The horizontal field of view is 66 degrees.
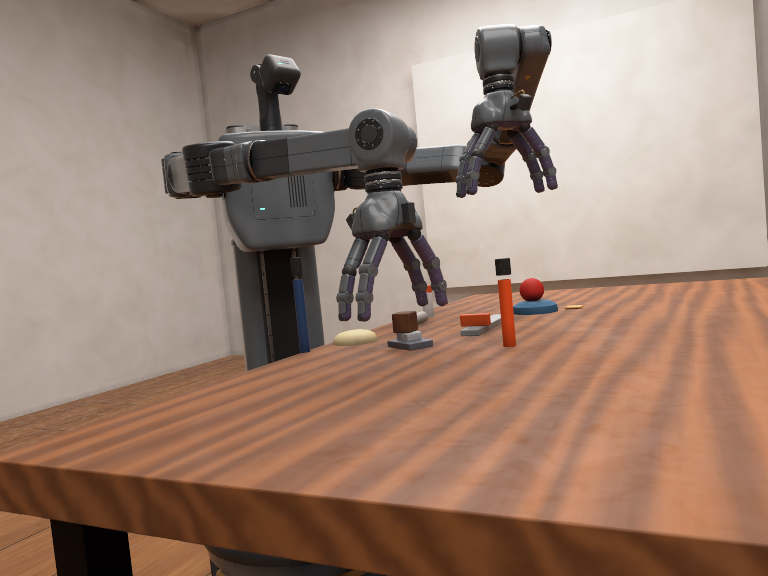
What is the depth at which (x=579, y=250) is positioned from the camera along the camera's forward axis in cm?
481.7

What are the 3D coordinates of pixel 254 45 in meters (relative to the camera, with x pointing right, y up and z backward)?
(-1.334, 2.497, -6.120)

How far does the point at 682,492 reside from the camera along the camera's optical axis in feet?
1.18

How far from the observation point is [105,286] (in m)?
5.22

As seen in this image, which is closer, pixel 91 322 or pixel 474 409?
pixel 474 409

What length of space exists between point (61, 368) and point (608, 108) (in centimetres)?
481.7

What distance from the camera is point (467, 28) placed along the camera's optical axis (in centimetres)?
515.0

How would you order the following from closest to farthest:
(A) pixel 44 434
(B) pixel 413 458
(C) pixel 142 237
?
1. (B) pixel 413 458
2. (A) pixel 44 434
3. (C) pixel 142 237

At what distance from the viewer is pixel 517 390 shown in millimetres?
647

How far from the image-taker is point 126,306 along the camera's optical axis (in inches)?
212.95

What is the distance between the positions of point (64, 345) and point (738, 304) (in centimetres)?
496.0

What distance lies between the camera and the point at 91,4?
17.307 ft

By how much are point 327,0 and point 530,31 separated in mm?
5196

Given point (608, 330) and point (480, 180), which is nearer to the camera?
point (608, 330)

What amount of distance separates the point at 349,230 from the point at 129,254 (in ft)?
6.74

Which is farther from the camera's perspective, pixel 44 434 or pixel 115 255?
pixel 115 255

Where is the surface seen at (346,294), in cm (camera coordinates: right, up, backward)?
(-5.7, -1.0, -89.9)

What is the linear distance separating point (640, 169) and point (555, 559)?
474.7 centimetres

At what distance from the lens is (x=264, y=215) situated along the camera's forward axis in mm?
1525

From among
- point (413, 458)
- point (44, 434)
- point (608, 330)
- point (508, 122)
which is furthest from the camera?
point (44, 434)

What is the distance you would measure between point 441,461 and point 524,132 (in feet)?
2.76

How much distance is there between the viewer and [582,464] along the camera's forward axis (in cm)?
41.9

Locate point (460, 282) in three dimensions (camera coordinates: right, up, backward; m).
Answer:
(0.680, 0.049, -5.281)
